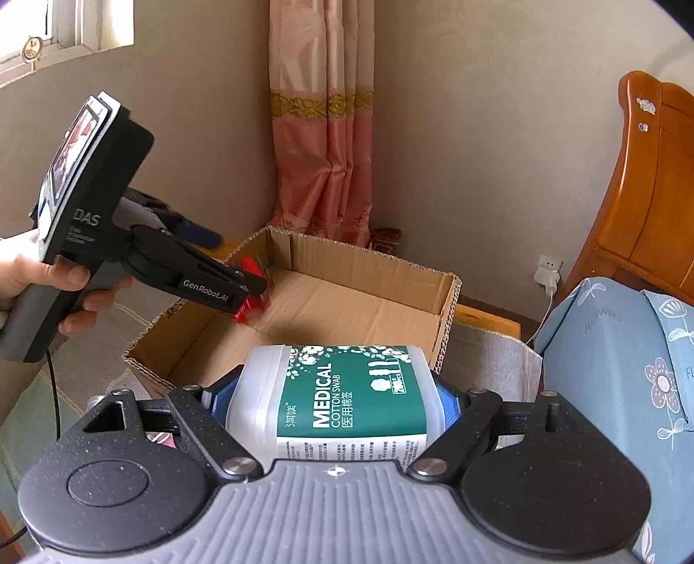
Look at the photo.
At which pixel can you see the white medical cotton swab container, and how far away, in millimetres?
=> column 338, row 399, 101 mm
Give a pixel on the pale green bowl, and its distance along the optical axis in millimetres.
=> No pale green bowl in this image
